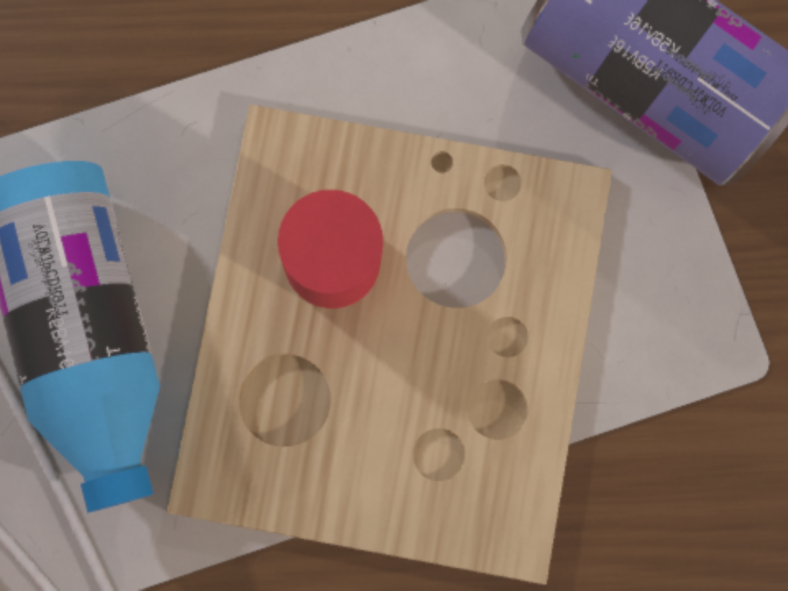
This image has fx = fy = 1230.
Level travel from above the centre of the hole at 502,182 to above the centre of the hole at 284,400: 0.147 m
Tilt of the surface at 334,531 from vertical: 90°
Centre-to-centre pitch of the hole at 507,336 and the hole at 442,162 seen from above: 0.090 m
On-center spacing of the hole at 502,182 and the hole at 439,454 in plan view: 0.133 m
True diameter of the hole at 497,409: 0.028 m
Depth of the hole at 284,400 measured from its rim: 0.007 m
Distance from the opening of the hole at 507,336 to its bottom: 0.003 m
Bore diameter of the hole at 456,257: 0.048 m
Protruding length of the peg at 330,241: 0.050 m
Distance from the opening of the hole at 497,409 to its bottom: 0.006 m
